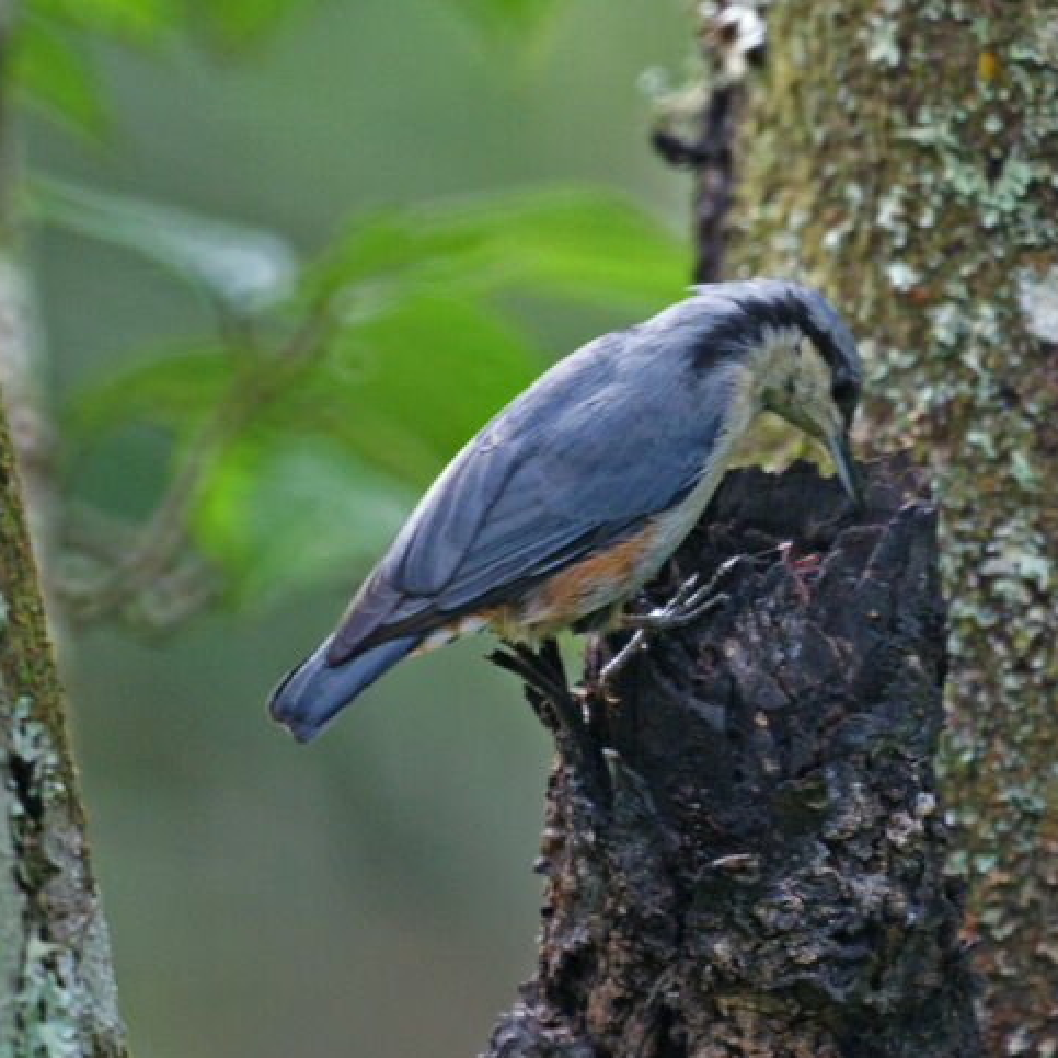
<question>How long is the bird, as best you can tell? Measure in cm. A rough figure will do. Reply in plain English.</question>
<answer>The estimate for the length of the bird is 12cm.</answer>
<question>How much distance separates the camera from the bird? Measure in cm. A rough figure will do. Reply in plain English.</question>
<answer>The bird lies at roughly 56cm from the camera.</answer>
